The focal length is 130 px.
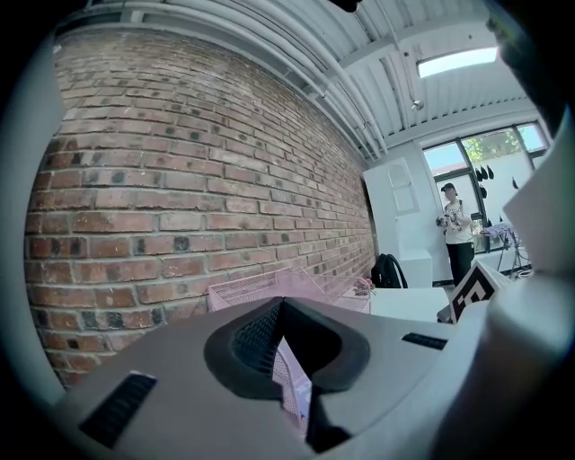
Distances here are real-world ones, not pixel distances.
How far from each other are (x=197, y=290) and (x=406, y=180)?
1994mm

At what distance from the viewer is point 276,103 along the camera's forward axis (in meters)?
0.673

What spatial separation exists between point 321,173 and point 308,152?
16.4cm

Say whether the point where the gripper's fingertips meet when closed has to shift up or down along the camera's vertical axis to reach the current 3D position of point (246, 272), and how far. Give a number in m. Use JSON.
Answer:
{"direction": "down", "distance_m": 0.083}

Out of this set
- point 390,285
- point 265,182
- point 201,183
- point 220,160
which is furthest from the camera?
point 390,285

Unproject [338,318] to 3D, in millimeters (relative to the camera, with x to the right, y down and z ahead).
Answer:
(32, 54, 71)

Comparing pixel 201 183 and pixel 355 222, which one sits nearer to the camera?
pixel 201 183

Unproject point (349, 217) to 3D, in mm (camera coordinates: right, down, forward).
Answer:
(519, -97, 1056)

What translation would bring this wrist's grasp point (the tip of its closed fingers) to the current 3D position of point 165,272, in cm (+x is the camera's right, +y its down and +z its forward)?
(-30.2, 5.2, 14.9)

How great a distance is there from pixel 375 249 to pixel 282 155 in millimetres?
1667

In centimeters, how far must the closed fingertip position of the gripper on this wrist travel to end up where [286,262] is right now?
42.4

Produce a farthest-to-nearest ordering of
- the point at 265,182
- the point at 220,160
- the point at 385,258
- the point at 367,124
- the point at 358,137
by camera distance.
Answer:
the point at 358,137, the point at 367,124, the point at 385,258, the point at 265,182, the point at 220,160

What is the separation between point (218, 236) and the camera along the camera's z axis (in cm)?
36.9

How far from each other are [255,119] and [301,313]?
0.753 m

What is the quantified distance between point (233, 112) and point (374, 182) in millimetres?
1663

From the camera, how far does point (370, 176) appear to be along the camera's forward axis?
1.487m

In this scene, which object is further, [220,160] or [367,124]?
[367,124]

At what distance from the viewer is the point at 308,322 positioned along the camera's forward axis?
7.5 centimetres

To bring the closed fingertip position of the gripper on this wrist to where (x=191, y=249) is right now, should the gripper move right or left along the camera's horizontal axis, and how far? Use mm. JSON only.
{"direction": "left", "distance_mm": 256}

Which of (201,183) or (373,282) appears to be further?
(373,282)

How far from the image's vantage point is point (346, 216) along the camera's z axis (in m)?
1.015

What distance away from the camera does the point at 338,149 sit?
4.062 ft

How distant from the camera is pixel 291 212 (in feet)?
1.949

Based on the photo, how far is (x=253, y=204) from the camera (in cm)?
46.6

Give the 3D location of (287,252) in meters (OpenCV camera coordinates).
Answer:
(0.007, 0.094, 0.542)

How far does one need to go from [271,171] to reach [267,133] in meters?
0.218

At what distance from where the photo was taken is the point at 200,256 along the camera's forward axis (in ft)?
1.071
